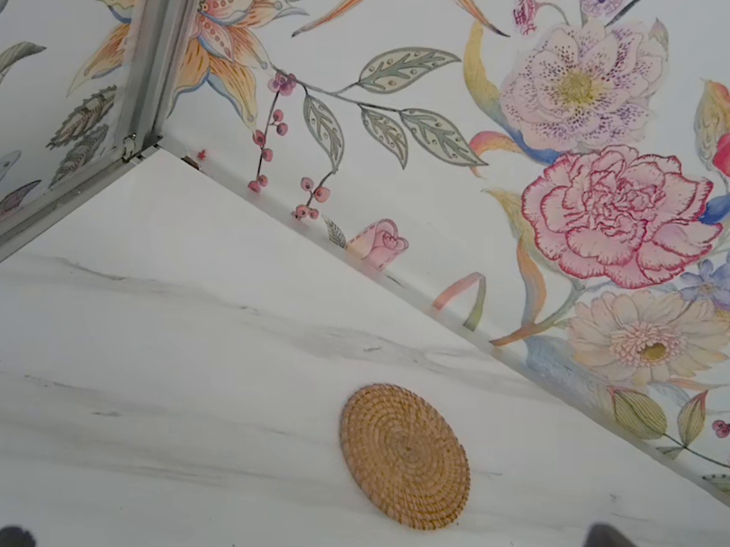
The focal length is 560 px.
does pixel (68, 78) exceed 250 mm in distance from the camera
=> yes
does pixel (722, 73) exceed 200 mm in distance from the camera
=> yes
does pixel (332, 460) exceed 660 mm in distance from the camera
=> no
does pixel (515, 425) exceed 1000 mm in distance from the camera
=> no
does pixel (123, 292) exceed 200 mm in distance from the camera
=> yes
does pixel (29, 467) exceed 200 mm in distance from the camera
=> yes
